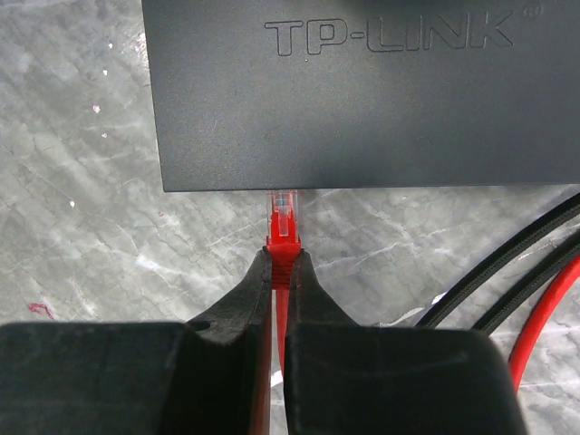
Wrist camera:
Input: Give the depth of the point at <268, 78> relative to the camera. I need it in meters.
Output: Approximately 0.113 m
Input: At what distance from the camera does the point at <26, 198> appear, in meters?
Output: Approximately 0.161 m
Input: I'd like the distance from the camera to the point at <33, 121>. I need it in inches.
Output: Approximately 6.0 in
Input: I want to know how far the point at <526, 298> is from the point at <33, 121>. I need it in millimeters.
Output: Approximately 226 mm
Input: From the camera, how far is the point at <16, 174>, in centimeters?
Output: Approximately 15.8 cm
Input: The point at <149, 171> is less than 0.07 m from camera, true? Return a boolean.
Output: False
